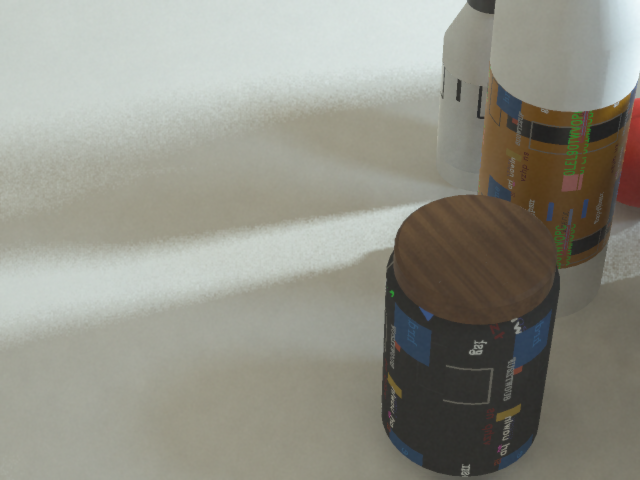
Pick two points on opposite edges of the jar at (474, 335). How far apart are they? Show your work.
Real size ≈ 8.0 cm
Opposite edges: (384, 332), (551, 338)
Size in the image = sqrt((551 - 384)^2 + (338 - 332)^2) = 167 px
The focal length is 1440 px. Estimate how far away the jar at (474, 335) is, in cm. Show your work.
Distance = focal length * real size / size in the image = 1440 * 8.0 / 167 = 69.0 cm
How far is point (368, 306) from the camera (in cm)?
82.4
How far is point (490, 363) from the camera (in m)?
0.670
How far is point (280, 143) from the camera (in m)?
0.930
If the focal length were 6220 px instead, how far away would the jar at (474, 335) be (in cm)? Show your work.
Distance = focal length * real size / size in the image = 6220 * 8.0 / 167 = 298.0 cm
